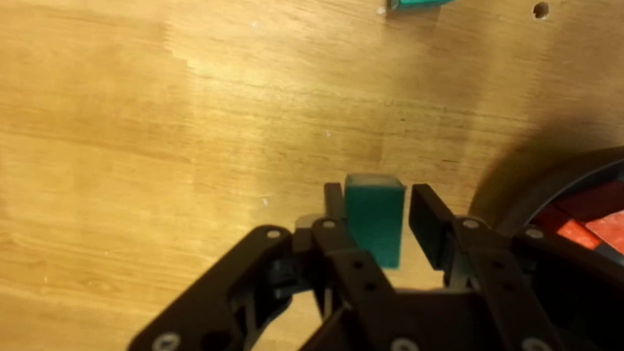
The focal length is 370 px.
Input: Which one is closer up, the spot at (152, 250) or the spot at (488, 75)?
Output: spot at (488, 75)
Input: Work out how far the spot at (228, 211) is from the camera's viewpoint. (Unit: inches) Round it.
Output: 12
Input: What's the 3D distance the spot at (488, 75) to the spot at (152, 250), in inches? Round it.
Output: 12
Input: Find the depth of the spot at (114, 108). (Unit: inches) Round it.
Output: 11
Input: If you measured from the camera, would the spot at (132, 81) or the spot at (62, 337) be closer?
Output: spot at (132, 81)
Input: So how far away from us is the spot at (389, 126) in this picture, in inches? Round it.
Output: 10
